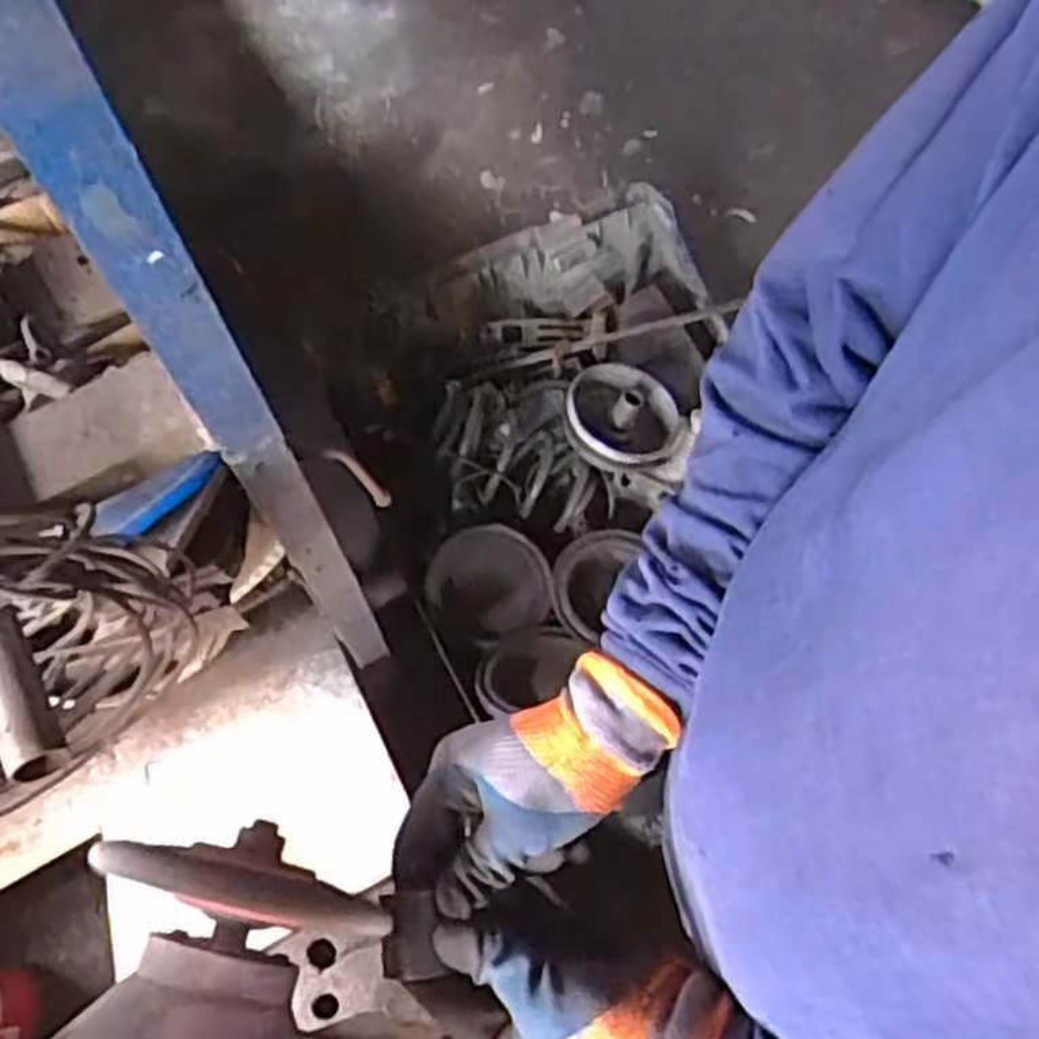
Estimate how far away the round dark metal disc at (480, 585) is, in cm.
147.7
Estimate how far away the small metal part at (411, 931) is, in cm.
46.1
